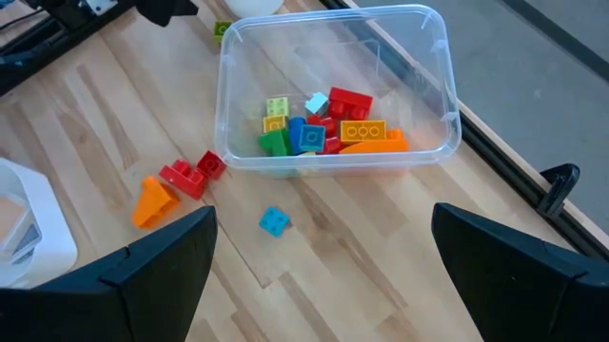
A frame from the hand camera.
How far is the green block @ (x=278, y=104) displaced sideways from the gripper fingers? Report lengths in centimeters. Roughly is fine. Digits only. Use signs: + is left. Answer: 5
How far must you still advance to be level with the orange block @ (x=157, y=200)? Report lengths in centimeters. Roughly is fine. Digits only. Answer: 31
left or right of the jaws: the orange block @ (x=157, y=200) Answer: left
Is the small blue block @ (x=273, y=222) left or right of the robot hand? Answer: left
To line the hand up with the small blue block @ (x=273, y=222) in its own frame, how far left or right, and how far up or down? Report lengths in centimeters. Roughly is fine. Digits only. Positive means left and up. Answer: [5, -16]
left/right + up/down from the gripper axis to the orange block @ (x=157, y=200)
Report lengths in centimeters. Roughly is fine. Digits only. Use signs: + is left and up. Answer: [22, -14]
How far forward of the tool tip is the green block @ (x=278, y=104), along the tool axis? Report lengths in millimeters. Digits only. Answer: 387
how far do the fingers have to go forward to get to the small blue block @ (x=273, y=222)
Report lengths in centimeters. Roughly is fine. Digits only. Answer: 28
